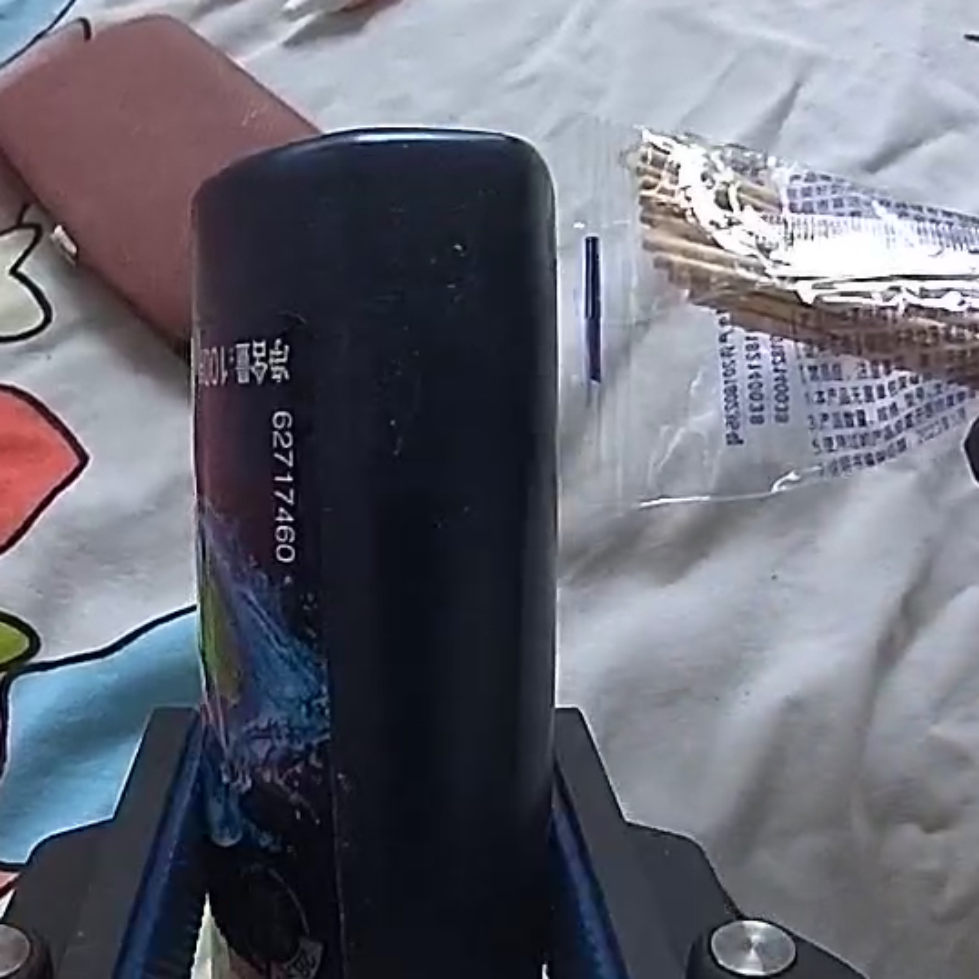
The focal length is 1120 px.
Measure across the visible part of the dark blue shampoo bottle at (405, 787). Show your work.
Actual size ~ 2.9 cm
Opposite edges: (213, 787), (548, 787)
Apparent size = 548 - 213 = 335 px
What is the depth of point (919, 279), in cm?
14.7
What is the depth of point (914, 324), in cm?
14.4
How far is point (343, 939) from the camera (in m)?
0.088
